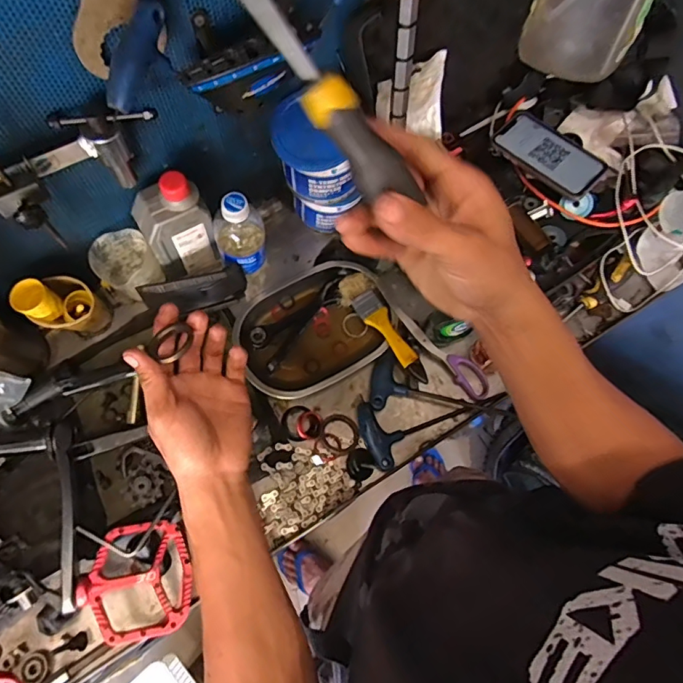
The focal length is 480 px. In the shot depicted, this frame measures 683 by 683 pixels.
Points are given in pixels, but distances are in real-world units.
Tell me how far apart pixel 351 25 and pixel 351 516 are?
3.898 ft

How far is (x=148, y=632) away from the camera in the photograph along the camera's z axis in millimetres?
513

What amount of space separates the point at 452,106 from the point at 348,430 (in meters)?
0.493

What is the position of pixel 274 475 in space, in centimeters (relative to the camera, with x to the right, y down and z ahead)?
(-8.3, 16.4, 59.1)

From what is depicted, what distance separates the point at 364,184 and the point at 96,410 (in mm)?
497

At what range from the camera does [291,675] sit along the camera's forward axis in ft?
1.249

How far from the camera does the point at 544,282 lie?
24.49 inches

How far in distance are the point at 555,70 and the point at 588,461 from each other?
0.286m

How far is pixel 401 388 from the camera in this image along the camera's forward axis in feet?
2.054

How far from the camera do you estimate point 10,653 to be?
1.737ft

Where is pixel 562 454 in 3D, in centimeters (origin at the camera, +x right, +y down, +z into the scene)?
(17.8, 9.0, 39.3)

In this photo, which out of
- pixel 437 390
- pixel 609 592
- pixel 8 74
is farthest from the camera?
pixel 437 390

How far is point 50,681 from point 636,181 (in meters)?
0.943

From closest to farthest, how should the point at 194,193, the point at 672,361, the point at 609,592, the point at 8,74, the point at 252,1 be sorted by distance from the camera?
the point at 252,1
the point at 609,592
the point at 8,74
the point at 194,193
the point at 672,361

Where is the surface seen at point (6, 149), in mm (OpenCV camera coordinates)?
(-302, -172, 412)

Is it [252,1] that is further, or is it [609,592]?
[609,592]

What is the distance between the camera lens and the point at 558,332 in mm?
346

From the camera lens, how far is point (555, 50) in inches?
10.44

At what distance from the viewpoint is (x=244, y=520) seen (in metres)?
0.406

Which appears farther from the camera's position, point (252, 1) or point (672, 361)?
point (672, 361)

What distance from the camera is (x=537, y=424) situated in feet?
1.283

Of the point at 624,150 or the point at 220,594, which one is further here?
the point at 624,150

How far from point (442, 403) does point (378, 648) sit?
336 millimetres
